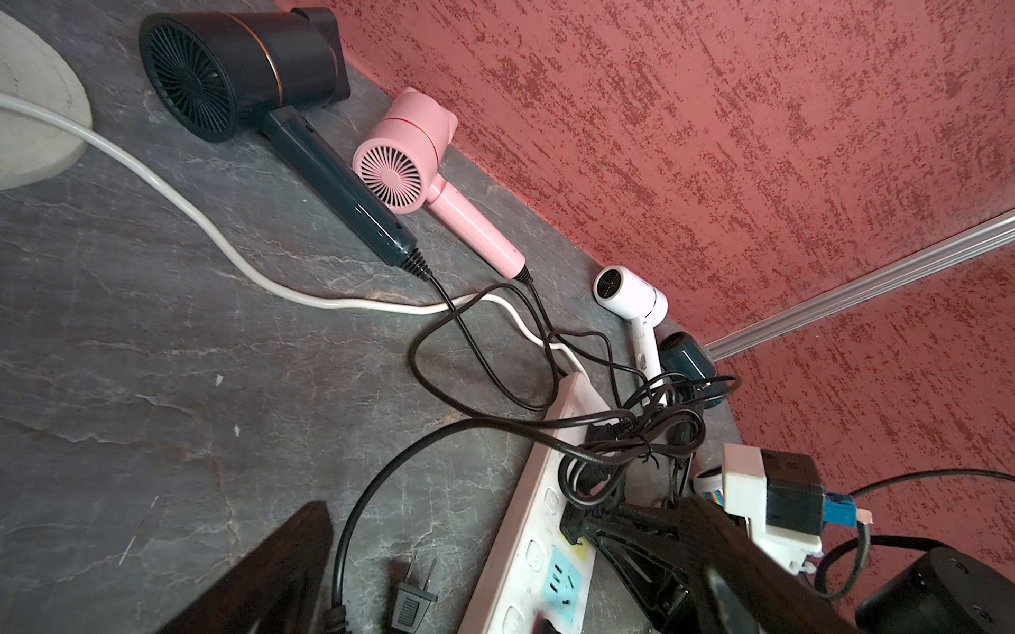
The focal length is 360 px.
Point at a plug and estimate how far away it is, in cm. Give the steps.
Pixel: (414, 599)
Endpoints: (397, 590), (437, 599)
Apparent size = √((437 - 397)² + (599 - 590)²) = 41 px
Actual size ≈ 2.4 cm
Depth = focal length · actual size / apparent size = 360 · 2.4 / 41 = 21.1 cm
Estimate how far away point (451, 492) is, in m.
0.265
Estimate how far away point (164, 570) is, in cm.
15.8
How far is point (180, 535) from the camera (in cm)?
16.6
